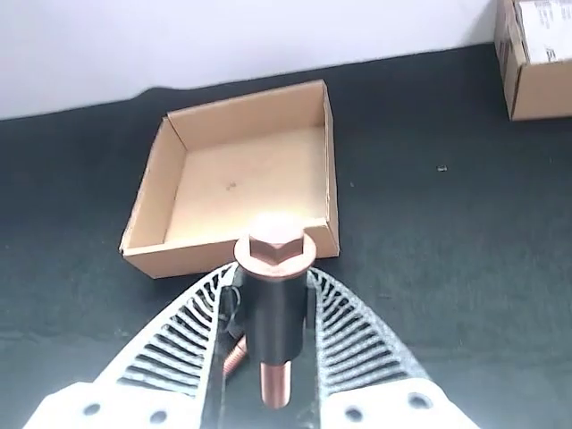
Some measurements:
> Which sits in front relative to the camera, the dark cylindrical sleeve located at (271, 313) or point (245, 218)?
The dark cylindrical sleeve located at (271, 313).
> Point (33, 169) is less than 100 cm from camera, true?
Yep.
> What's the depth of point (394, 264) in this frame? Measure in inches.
11.0 in.
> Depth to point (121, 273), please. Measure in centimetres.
34.3 cm.
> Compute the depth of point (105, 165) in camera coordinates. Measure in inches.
17.3 in.
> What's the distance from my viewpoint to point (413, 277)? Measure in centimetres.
27.1 cm.
